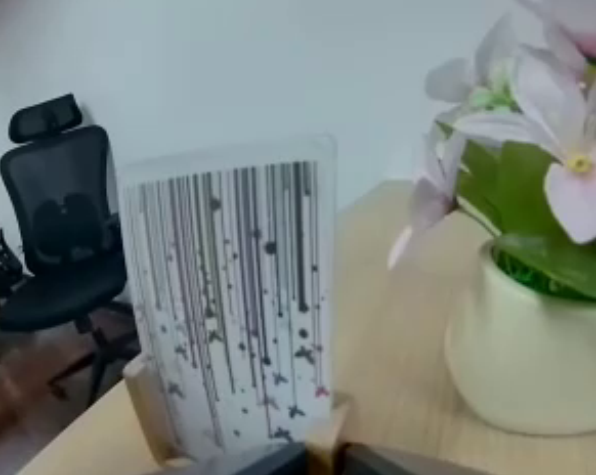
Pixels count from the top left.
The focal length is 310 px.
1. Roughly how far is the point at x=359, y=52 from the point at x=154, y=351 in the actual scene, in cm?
I get 82.8 centimetres.
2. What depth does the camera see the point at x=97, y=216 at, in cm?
About 129.8 centimetres from the camera.
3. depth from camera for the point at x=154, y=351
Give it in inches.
4.7 inches or so.
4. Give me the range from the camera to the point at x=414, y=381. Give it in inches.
About 6.3 inches.
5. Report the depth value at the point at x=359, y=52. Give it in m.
It's 0.734 metres away.
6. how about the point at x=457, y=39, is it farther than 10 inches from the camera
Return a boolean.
True
